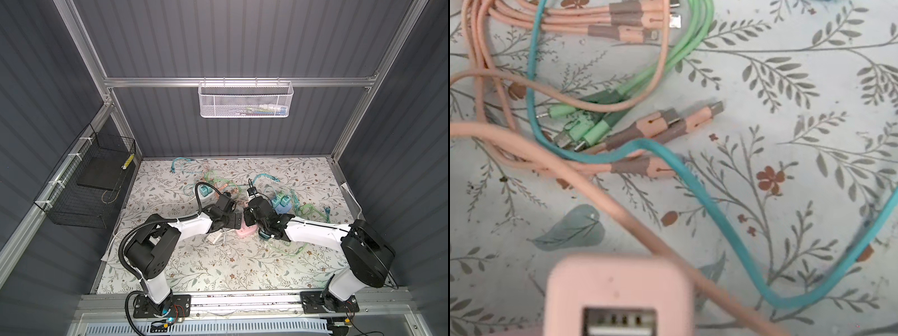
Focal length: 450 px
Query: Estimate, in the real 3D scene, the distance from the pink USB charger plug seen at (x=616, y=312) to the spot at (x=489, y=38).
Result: 0.213 m
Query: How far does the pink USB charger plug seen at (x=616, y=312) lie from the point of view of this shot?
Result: 0.075 m
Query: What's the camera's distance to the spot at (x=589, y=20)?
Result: 0.244 m
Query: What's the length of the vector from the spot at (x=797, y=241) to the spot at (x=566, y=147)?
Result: 0.116 m
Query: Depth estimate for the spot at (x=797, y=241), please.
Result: 0.211 m
